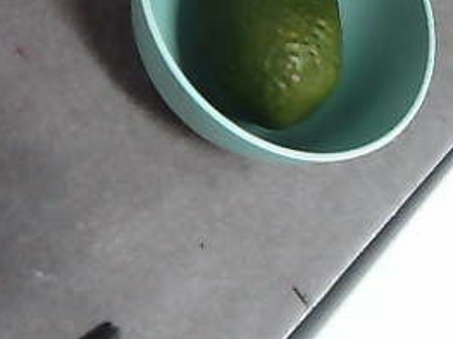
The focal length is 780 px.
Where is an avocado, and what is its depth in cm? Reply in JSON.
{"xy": [266, 24], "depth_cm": 27.8}
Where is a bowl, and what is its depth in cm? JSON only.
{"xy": [407, 110], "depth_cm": 28.2}
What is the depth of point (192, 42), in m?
0.301
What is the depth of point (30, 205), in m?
0.272
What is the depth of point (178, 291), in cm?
28.9
